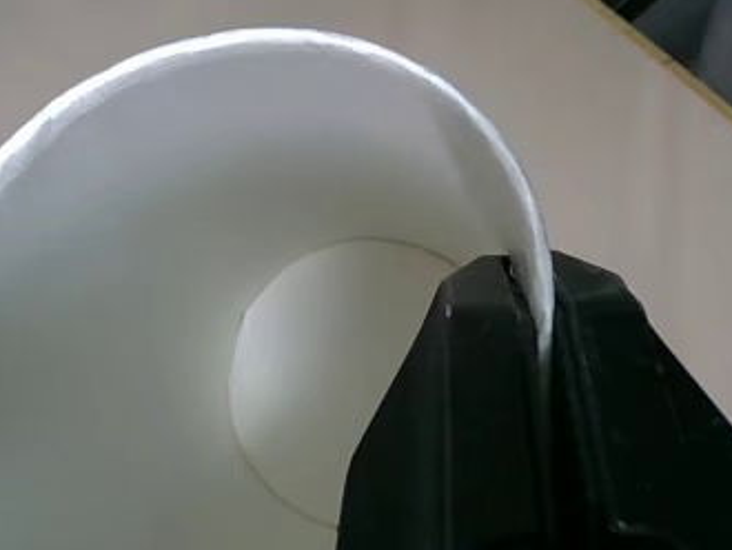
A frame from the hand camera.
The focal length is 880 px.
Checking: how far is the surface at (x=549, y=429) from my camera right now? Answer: The surface at (x=549, y=429) sits about 6.9 cm away.
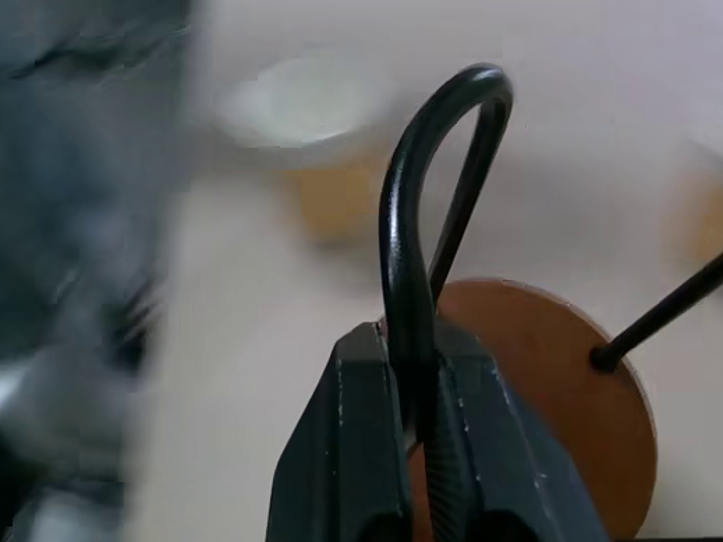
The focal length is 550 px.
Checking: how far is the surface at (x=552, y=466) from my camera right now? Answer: The surface at (x=552, y=466) sits about 6.4 cm away.
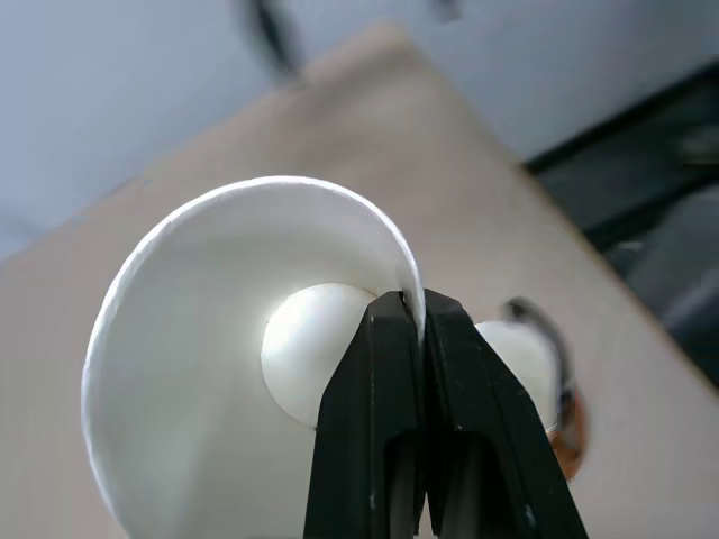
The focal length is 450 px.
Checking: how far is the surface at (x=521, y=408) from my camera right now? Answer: The surface at (x=521, y=408) sits about 6.2 cm away.
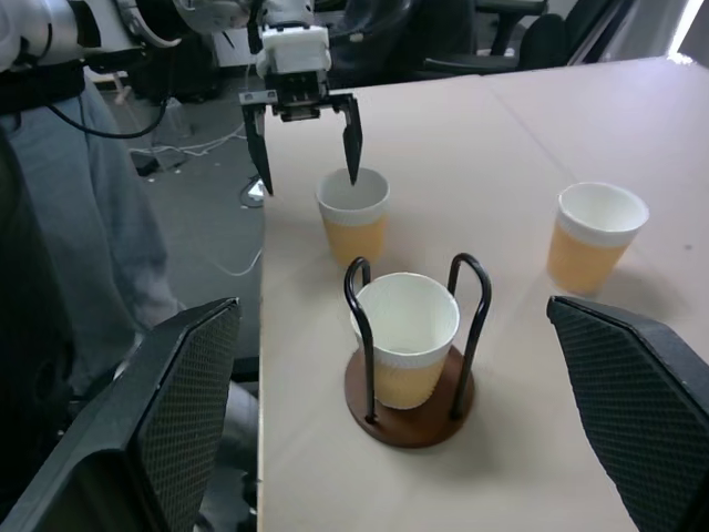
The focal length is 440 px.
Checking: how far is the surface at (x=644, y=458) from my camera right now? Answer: The surface at (x=644, y=458) sits about 7.1 cm away.
